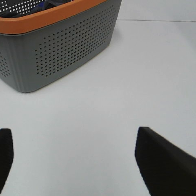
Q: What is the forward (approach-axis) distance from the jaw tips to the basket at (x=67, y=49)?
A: 344 mm from the fingertips.
